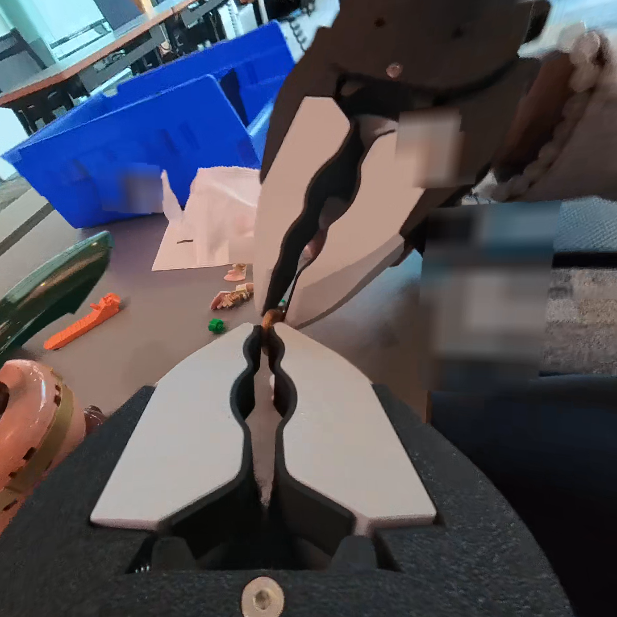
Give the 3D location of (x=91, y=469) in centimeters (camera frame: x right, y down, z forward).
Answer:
(-4.4, 3.3, 6.5)

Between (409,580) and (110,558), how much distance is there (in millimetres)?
46

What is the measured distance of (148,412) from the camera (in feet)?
0.26

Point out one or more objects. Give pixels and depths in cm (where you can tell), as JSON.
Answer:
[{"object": "blue bin", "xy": [150, 146], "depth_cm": 35.3}, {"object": "orange brick separator", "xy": [83, 322]}]

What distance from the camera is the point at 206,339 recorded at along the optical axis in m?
0.24

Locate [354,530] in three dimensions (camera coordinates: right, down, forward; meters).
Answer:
(0.008, 0.040, 0.060)

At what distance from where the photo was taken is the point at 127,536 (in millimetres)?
54

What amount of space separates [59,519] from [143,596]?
2.5 cm

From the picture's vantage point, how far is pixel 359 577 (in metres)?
0.05

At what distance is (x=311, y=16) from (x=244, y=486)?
4518mm

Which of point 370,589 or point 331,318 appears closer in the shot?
point 370,589

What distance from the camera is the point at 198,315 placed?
26.5 centimetres

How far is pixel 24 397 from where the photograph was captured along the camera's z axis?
0.14m

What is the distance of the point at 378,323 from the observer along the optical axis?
22.0 centimetres

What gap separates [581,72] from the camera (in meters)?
0.19

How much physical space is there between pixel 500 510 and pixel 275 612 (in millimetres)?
44

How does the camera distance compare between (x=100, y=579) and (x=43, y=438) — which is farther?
(x=43, y=438)
